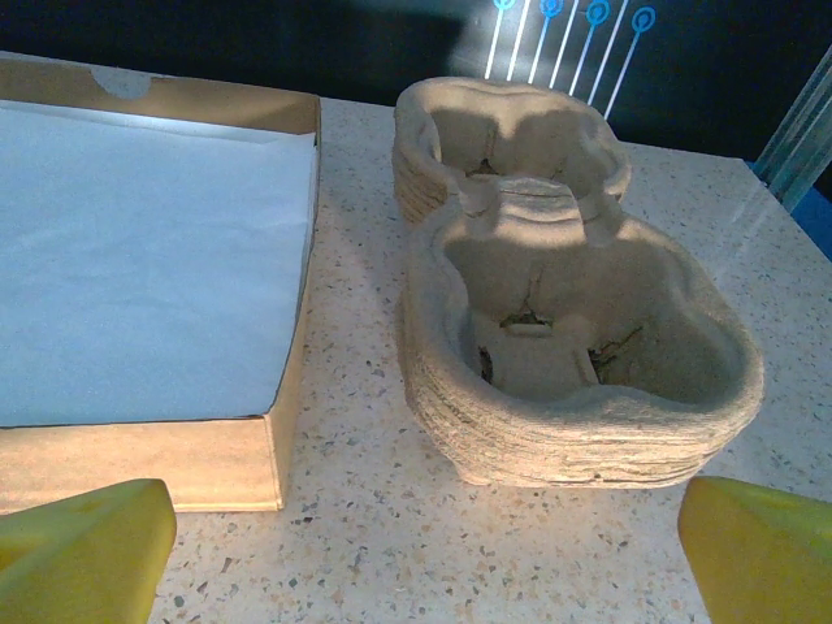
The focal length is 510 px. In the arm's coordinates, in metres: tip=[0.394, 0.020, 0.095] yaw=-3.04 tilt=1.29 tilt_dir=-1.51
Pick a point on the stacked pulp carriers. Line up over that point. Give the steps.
Stacked pulp carriers: pixel (572, 351)
Where the gripper would land: below the picture
Error right in the picture ≈ 0.066 m
Error up in the picture ≈ 0.091 m
Picture right, in the arm's axes = (cos(yaw), sin(yaw)) = (cos(-3.04), sin(-3.04)) = (-0.995, -0.101)
Picture up, in the arm's axes = (-sin(yaw), cos(yaw)) = (0.101, -0.995)
Move = error right × picture right + error up × picture up = 0.066 × (-0.995, -0.101) + 0.091 × (0.101, -0.995) = (-0.056, -0.097) m
Target = tip + move = (0.394, 0.020) + (-0.056, -0.097) = (0.338, -0.077) m
Distance to move = √((-0.056)² + (-0.097)²) = 0.112 m
Lined up before moving (within 0.02 m)? 0.112 ≥ 0.02, so no
